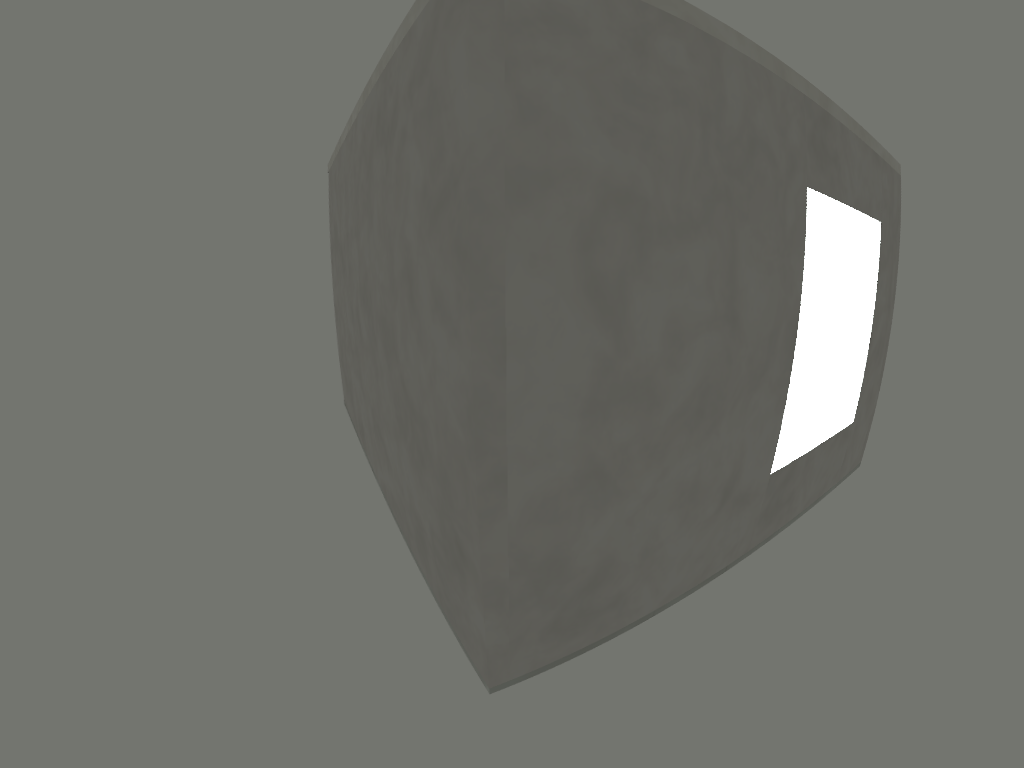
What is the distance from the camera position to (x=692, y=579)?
210.1 cm

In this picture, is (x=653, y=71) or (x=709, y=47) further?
(x=709, y=47)

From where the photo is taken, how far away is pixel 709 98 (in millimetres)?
1292

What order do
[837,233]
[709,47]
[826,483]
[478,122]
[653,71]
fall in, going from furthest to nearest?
1. [826,483]
2. [837,233]
3. [709,47]
4. [653,71]
5. [478,122]

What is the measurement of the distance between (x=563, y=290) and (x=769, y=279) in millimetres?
1110

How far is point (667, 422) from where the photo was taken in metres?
1.599

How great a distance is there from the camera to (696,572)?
6.878 ft

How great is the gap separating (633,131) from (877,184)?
2499 millimetres

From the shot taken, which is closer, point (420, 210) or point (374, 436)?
point (420, 210)

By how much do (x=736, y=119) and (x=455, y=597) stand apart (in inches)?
89.41

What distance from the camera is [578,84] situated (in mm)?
1062

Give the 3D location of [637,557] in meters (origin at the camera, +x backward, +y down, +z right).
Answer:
(-1.770, 0.742, 0.537)

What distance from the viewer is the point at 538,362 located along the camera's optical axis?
1.255 metres

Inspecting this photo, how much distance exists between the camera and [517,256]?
3.721 feet

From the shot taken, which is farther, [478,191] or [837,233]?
[837,233]

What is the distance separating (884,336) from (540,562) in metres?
3.415

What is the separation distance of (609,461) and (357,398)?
270.2cm

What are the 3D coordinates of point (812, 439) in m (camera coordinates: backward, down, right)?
(-2.415, 0.355, 1.924)

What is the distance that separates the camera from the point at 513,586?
1468mm

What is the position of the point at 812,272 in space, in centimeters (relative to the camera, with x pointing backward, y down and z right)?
(-190.6, -57.5, 154.9)

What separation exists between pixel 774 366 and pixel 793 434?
2.030 ft

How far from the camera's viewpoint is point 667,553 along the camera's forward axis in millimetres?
1882

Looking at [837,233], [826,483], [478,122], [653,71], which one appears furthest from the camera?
[826,483]
